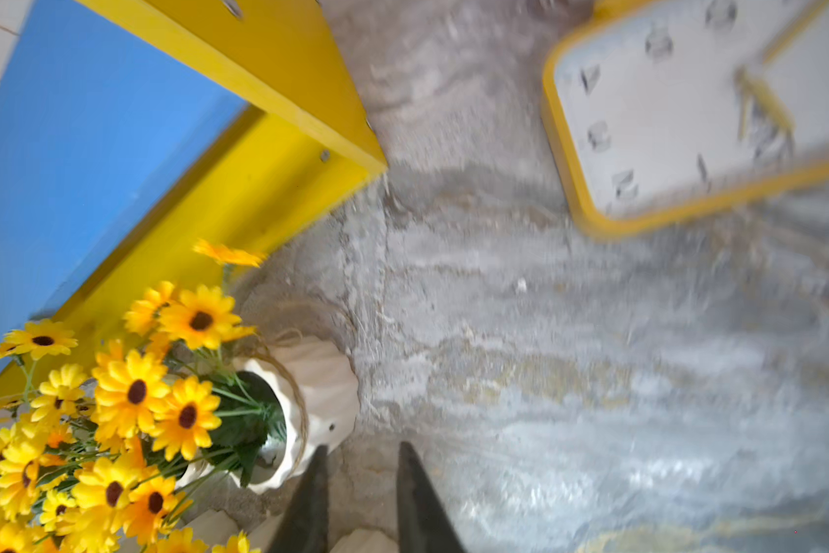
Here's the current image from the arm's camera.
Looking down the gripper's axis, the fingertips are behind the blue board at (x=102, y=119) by 0.153 m.
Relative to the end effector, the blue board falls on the left.
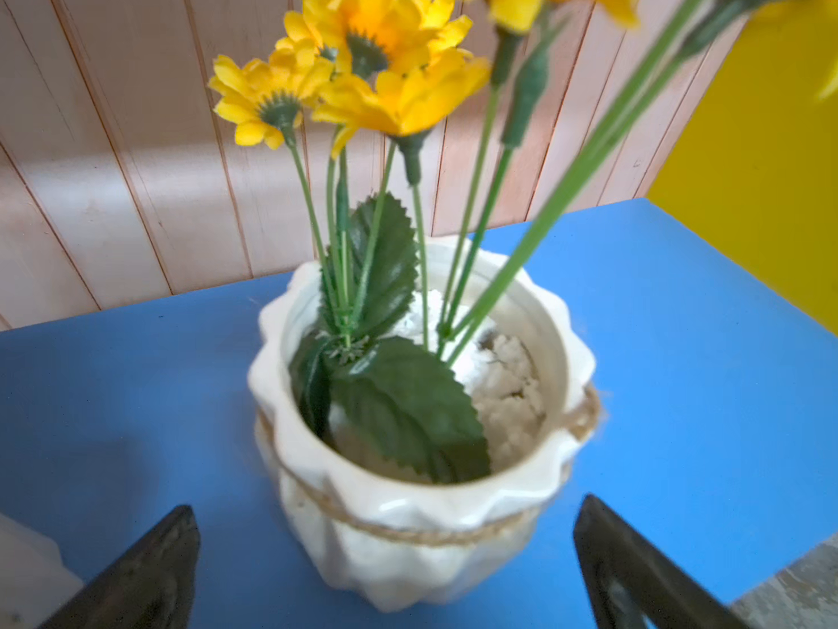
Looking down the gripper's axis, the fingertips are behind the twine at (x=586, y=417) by 0.008 m.
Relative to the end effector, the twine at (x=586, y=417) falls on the right.
